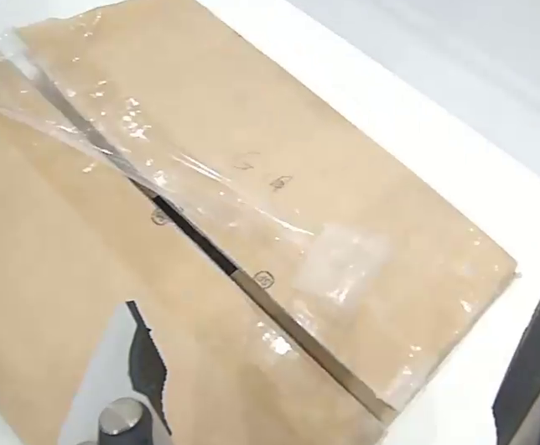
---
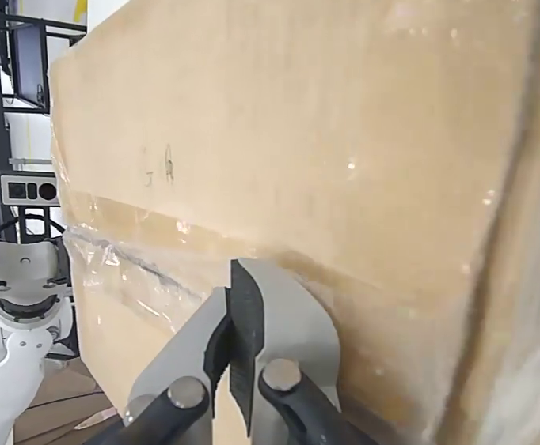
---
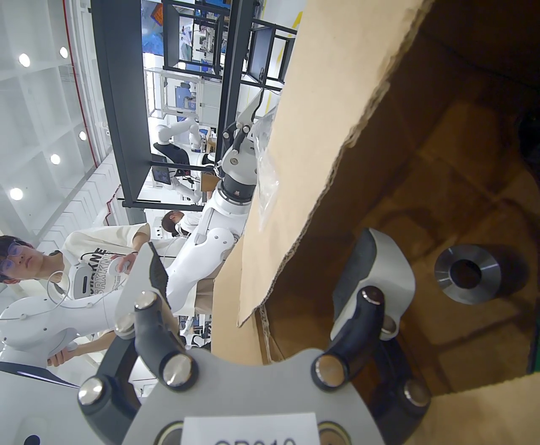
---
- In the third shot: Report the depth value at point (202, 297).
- About 92.1 centimeters from the camera.
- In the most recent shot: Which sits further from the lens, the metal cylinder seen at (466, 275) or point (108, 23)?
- I think point (108, 23).
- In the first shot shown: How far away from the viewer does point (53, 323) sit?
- About 22.5 centimeters.
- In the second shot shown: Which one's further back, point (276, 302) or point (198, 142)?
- My answer is point (198, 142).
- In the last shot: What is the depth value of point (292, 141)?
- Depth: 11.2 centimeters.
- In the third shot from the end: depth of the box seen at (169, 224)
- I'd say 23.3 centimeters.
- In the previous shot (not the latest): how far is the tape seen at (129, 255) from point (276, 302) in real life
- It's about 15.0 centimeters.
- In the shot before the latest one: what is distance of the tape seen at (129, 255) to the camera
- Approximately 21.9 centimeters.
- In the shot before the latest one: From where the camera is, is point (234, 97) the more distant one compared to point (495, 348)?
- yep
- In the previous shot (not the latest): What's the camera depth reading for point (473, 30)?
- It's about 8.8 centimeters away.
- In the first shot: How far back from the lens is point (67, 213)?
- Around 24.9 centimeters.
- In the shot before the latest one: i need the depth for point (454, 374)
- It's about 9.2 centimeters away.
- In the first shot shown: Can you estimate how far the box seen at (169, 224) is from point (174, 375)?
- They're about 7.8 centimeters apart.
